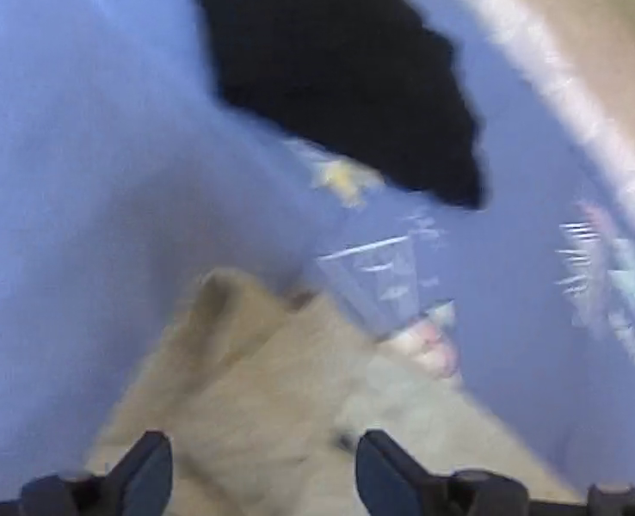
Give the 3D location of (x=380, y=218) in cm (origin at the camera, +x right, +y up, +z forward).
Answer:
(4.3, 2.6, 42.9)

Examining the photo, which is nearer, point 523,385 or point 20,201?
point 20,201

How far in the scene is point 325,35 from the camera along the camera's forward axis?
0.418m

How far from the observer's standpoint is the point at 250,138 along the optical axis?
0.375 m

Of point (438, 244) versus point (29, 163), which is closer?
point (29, 163)

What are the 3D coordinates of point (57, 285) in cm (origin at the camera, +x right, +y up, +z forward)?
(-10.6, -1.0, 24.5)

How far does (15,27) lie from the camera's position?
0.289 m

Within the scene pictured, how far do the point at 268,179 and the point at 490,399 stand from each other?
0.690 feet

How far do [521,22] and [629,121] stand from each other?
24.8cm

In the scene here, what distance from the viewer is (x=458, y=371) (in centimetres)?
40.6

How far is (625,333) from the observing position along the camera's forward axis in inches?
26.19

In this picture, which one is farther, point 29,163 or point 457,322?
point 457,322

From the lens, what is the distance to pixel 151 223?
0.293 meters

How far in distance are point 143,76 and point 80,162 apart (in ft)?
0.264

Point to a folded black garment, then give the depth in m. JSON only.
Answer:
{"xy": [335, 57], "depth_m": 0.416}

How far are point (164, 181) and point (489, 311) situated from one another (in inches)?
10.69

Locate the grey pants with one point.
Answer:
(258, 384)

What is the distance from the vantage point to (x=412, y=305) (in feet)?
1.337

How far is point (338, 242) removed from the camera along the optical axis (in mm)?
385
